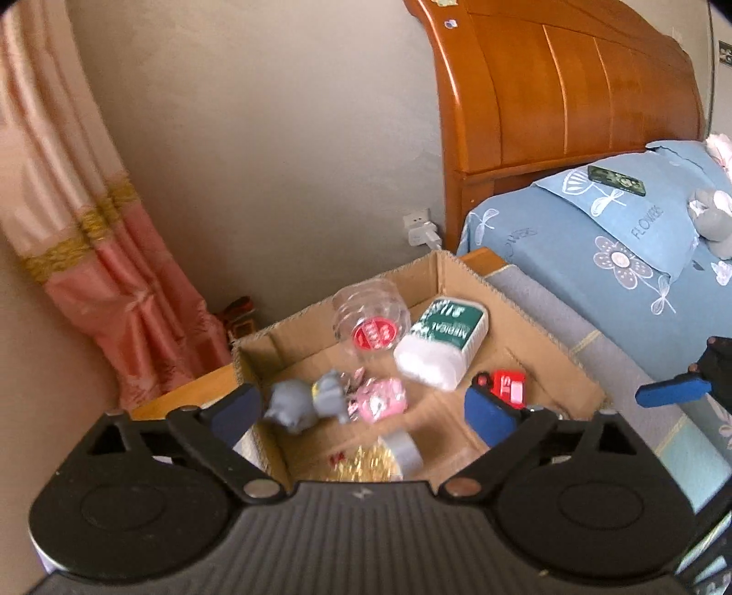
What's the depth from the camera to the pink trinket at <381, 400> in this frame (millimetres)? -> Looks like 285 millimetres.
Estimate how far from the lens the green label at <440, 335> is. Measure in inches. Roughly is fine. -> Roughly 12 inches.
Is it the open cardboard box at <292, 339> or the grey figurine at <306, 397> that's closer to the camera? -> Looks like the grey figurine.
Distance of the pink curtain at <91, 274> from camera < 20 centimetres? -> no
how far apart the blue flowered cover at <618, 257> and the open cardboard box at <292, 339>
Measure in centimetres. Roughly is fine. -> approx 66 centimetres
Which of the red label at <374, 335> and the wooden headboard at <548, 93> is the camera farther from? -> The wooden headboard is further.
